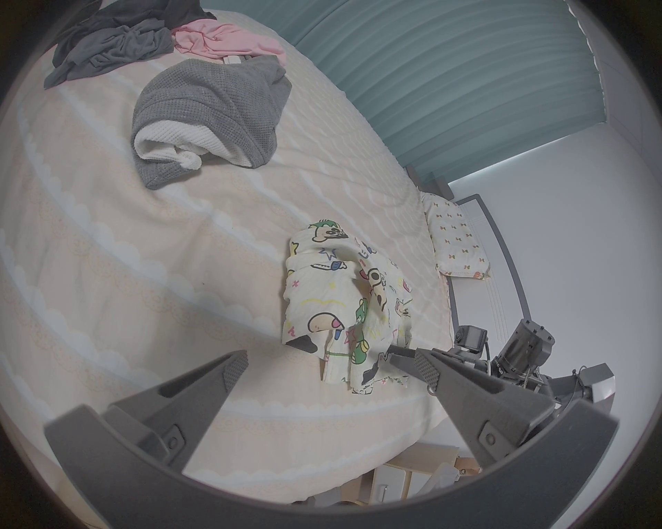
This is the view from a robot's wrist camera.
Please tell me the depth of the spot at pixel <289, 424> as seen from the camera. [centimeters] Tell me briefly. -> 14.3 cm or so.
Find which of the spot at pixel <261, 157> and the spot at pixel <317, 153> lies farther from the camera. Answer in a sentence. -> The spot at pixel <317, 153> is more distant.
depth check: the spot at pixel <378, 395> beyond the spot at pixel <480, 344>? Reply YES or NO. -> YES
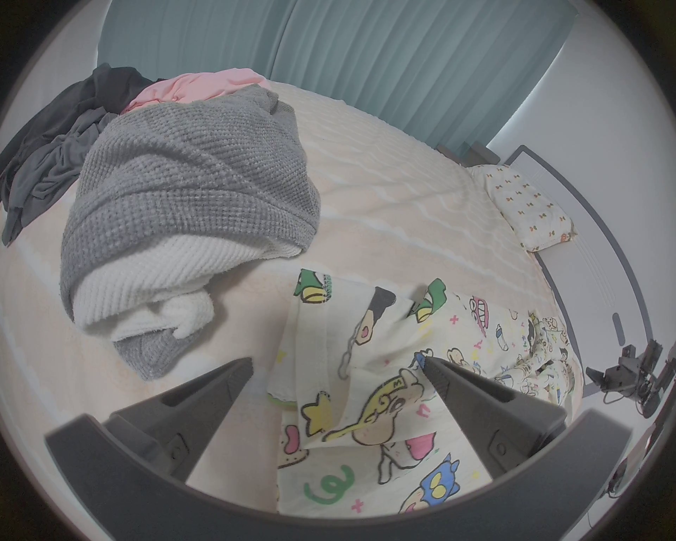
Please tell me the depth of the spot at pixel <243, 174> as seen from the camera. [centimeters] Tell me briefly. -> 8.1 cm or so.
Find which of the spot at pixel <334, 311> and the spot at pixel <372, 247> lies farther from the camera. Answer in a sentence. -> The spot at pixel <372, 247> is more distant.
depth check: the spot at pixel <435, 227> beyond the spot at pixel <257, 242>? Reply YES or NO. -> YES
